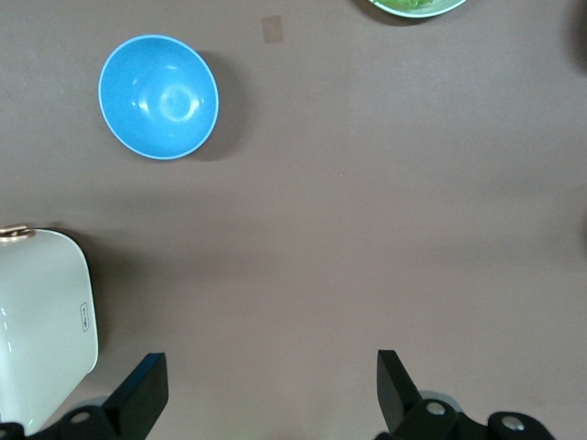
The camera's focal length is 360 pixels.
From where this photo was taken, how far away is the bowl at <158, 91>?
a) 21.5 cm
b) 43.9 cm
b
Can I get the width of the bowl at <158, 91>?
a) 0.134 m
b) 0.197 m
a
